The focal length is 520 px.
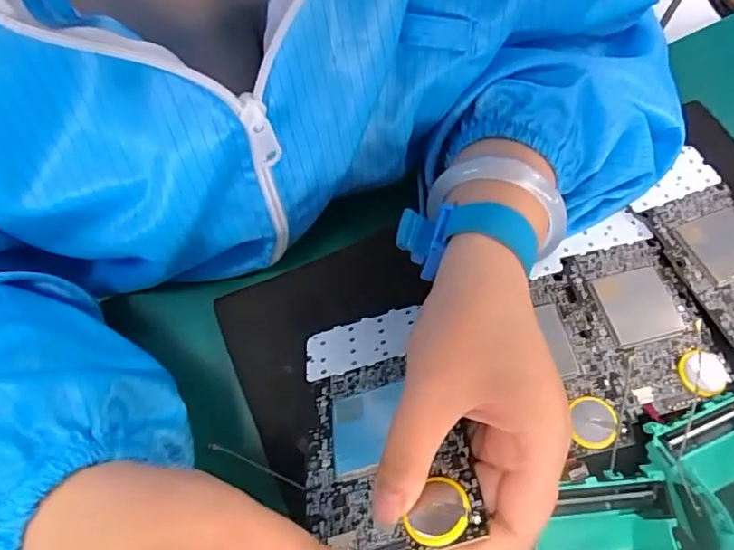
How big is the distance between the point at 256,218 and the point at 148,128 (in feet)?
0.196

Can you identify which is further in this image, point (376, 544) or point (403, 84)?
point (403, 84)

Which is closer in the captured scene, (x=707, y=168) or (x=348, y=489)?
(x=348, y=489)

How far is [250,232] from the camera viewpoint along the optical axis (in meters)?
0.249

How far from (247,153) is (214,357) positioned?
0.131m

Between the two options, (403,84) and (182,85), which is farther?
(403,84)

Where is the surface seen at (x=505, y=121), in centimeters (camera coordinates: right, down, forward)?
(6.9, -7.7, 25.7)

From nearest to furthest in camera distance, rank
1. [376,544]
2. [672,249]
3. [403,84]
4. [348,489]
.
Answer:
[376,544], [348,489], [403,84], [672,249]

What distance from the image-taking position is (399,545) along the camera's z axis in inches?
7.24

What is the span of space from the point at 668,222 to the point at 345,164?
0.635 feet

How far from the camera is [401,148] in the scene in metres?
0.266

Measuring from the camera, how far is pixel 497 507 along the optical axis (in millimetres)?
184

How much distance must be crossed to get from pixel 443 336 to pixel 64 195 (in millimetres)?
161

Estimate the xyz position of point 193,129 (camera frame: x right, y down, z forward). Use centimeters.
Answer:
(-6.3, -5.3, 19.9)

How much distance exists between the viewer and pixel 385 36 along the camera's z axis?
207mm

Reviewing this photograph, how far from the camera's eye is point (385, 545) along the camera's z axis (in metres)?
0.186

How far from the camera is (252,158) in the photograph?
0.219 meters

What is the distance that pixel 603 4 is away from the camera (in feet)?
0.845

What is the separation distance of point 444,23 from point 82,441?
0.209 metres

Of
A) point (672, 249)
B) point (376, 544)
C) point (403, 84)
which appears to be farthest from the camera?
point (672, 249)

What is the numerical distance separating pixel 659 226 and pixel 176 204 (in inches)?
10.22

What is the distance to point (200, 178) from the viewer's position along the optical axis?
21.0 cm

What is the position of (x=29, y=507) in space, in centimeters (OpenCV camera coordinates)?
(-10.1, 7.1, 16.8)
